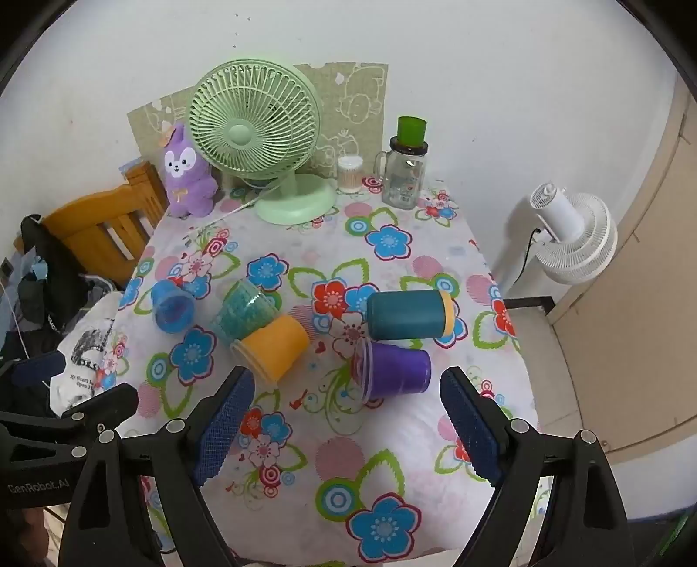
i need the depth for point (550, 145)
In millimetres, please.
~501 mm
How far is point (192, 184) from me, looking through this camera? In millimetres, please.
~470 mm
Roughly how far is point (442, 315) from point (192, 184) in the actual scene? In millimetres, please.
~545 mm
Which is the far one, point (342, 344) or point (504, 146)?
point (504, 146)
